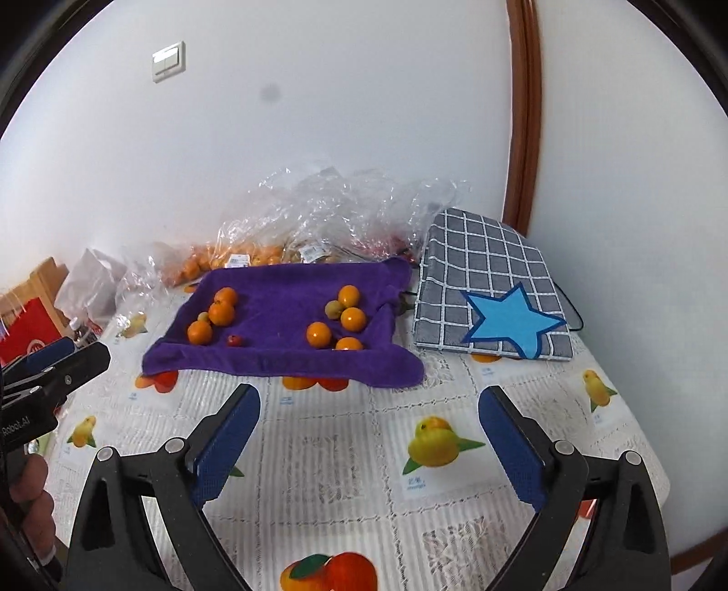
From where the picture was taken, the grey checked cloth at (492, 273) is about 0.44 meters away.
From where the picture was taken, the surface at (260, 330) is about 0.39 meters away.
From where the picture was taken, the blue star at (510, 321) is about 0.37 meters away.
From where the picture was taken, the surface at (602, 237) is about 0.37 meters away.
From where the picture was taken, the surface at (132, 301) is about 0.42 meters away.
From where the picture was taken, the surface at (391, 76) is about 0.43 meters away.
